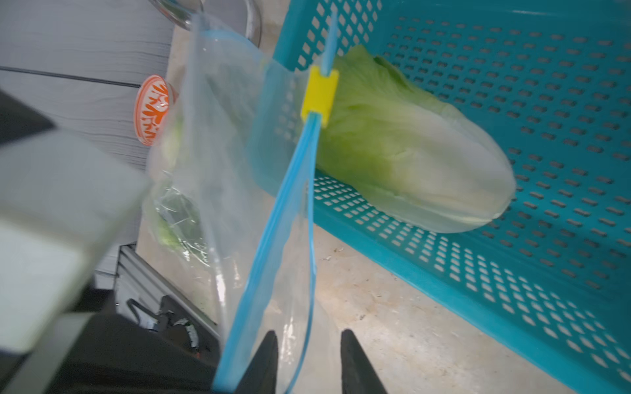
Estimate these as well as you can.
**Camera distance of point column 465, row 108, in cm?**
Point column 465, row 108 sits about 21.4 cm away.

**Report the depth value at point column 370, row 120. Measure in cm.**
Approximately 16.3 cm.

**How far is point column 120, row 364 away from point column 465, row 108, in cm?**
Best guess: 29.3 cm.

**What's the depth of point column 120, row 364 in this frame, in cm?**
About 7.8 cm from the camera.

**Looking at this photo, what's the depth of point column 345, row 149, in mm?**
The depth is 170 mm.

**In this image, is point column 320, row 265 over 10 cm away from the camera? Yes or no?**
Yes.

